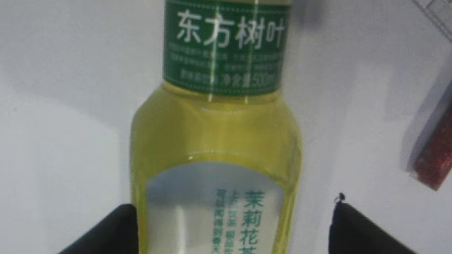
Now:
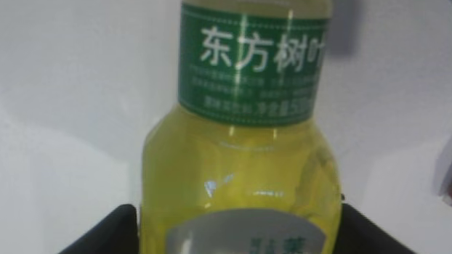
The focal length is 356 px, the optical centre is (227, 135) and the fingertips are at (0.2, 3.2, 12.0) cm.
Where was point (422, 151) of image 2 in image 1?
[389, 130]
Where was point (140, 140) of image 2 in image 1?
[129, 117]
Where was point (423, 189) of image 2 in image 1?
[391, 166]
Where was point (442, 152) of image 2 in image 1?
[408, 131]
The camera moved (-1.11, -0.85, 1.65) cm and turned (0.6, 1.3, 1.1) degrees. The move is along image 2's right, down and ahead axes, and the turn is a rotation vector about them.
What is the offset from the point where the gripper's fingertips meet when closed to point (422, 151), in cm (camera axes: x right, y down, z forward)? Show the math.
Match in image 1: (389, 130)
Lens distortion: small
Without the rotation = (389, 130) rotated by (-0.6, -1.3, -1.1) degrees = (379, 131)
Disparity in x = 379 - 422 = -43 px
Pixels from centre = 379 - 227 = 152 px
Depth = (focal length * move right - pixels from centre * move ahead) / disparity = (356 * (-1.11) - 152 * 1.65) / (-43) = (-395.16 - 250.8) / (-43) = -645.96 / (-43) = 15.0 cm
Right of the camera = (x - centre x) * depth / focal length = (422 - 227) * 15.0 / 356 = 8.2 cm
Down from the camera = (y - centre y) * depth / focal length = (151 - 135) * 15.0 / 356 = 0.7 cm
From the fingertips = (right, down, depth) - fingertips = (8.2, 0.7, 15.0) - (0.2, 3.2, 12.0) = (8.0, -2.5, 3.0) cm
Between the fingers? no
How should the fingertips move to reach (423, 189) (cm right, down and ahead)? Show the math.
Match in image 1: (391, 166)
Lens distortion: small
Without the rotation = (391, 166) rotated by (-0.6, -1.3, -1.1) degrees = (382, 166)
Disparity in x = 382 - 423 = -41 px
Pixels from centre = 382 - 227 = 155 px
Depth = (focal length * move right - pixels from centre * move ahead) / disparity = (356 * (-1.11) - 155 * 1.65) / (-41) = (-395.16 - 255.75) / (-41) = -650.91 / (-41) = 15.9 cm
Right of the camera ~ 8.6 cm
Down from the camera ~ 2.4 cm
From the fingertips = (right, down, depth) - fingertips = (8.6, 2.4, 15.9) - (0.2, 3.2, 12.0) = (8.4, -0.8, 3.9) cm
Between the fingers? no
